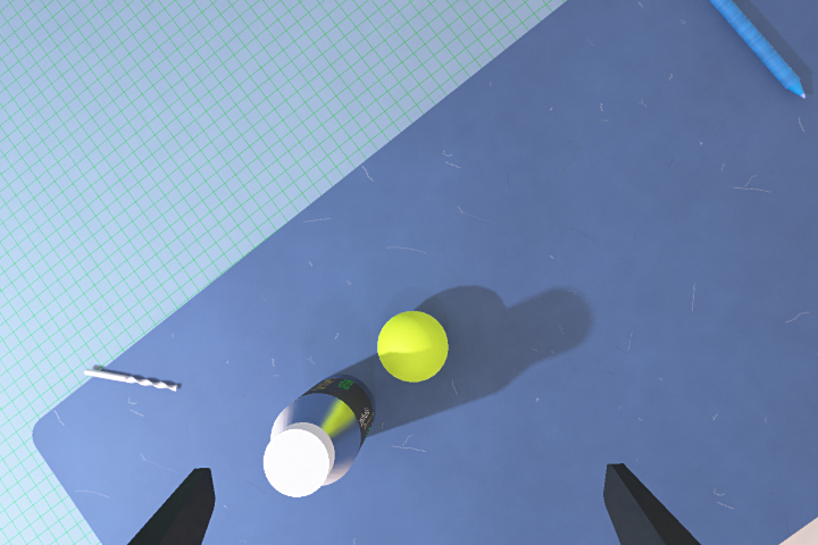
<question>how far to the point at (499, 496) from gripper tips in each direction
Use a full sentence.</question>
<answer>The fingertips will meet the point at (499, 496) after a gripper-frame move of 6.2 cm right, 16.7 cm down and 18.2 cm forward.</answer>
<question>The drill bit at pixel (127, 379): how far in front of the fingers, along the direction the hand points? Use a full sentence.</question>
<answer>Looking down the gripper's axis, the fingertips are behind the drill bit at pixel (127, 379) by 22.2 cm.</answer>
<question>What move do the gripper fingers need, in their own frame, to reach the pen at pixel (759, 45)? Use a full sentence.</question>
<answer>To bring the fingertips to the pen at pixel (759, 45), the gripper must move 21.6 cm right, 10.1 cm up and 26.7 cm forward.</answer>
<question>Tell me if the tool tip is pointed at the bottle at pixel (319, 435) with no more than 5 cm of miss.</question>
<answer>no</answer>
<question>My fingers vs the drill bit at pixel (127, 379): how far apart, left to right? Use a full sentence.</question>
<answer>I need to move sideways to line up with the drill bit at pixel (127, 379), and the move is 18.3 cm left.</answer>
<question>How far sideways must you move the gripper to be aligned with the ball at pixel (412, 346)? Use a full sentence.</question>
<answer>Taken left-right from the claw, the ball at pixel (412, 346) is located 0.6 cm right.</answer>
